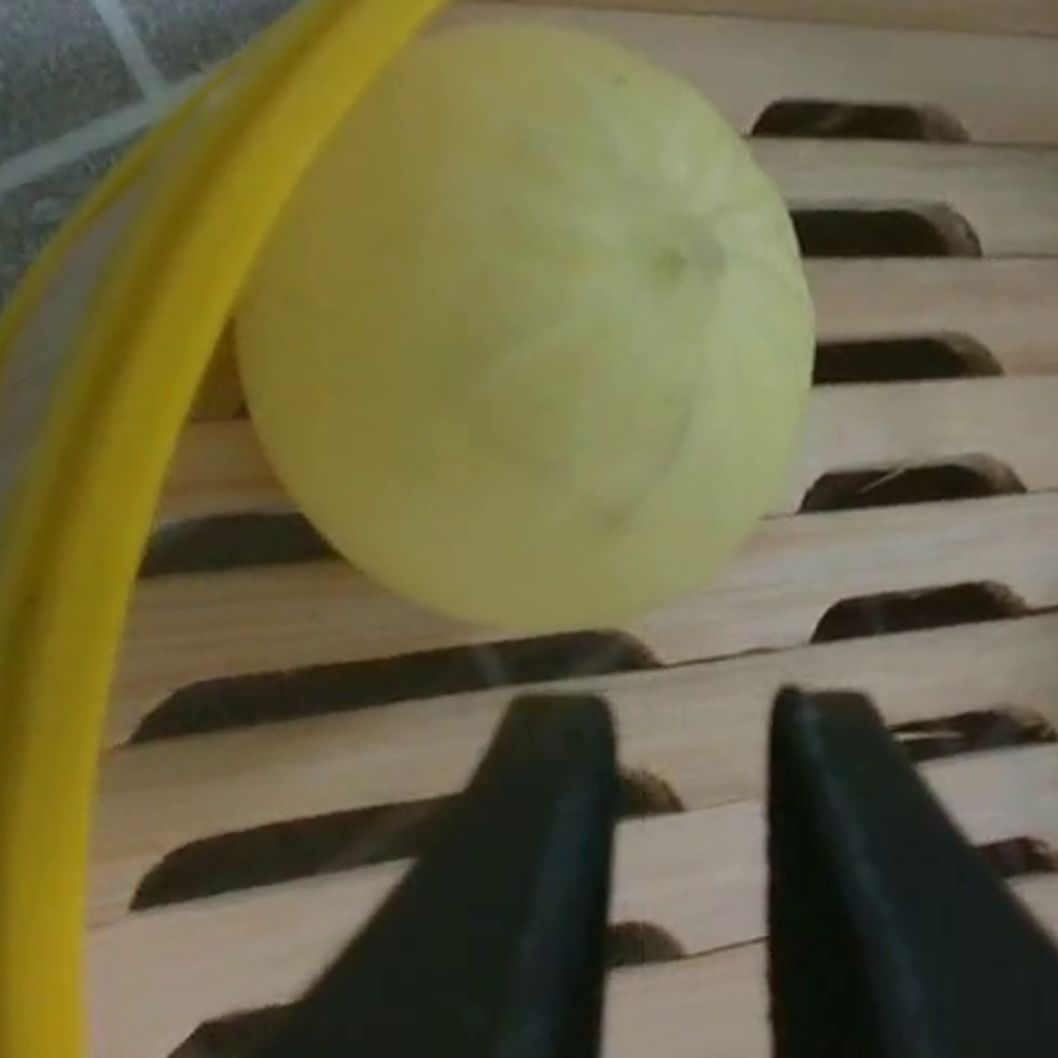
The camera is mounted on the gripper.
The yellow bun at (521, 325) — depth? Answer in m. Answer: approx. 0.151 meters
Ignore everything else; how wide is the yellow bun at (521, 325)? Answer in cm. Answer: approx. 4.7 centimeters
